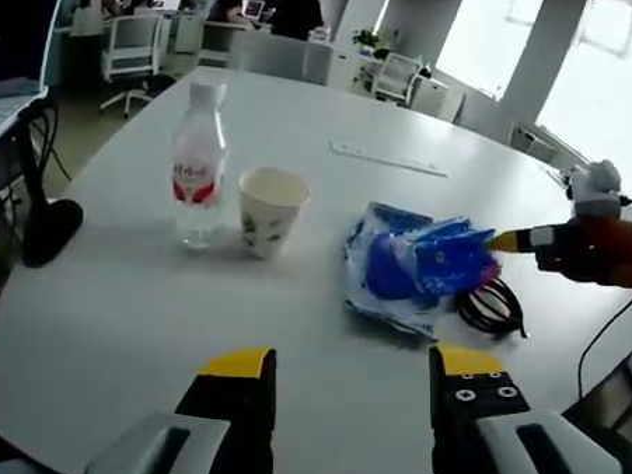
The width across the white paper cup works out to 0.057 meters.
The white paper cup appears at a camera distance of 0.311 meters.
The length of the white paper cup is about 0.087 meters.
